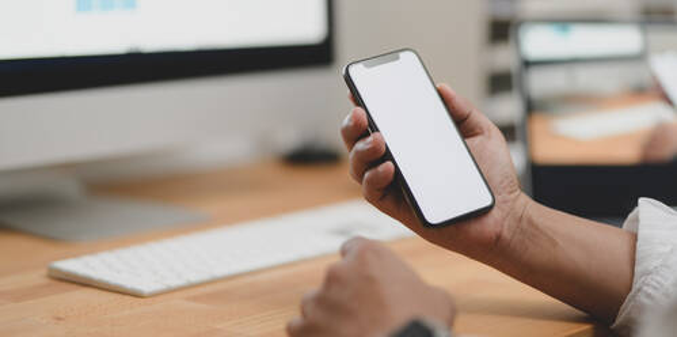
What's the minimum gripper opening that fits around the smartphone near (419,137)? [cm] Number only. 6.0
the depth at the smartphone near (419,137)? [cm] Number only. 110.7
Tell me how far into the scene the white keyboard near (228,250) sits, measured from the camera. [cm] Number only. 123.3
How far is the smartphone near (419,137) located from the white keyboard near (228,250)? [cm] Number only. 22.5
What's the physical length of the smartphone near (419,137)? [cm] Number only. 14.5
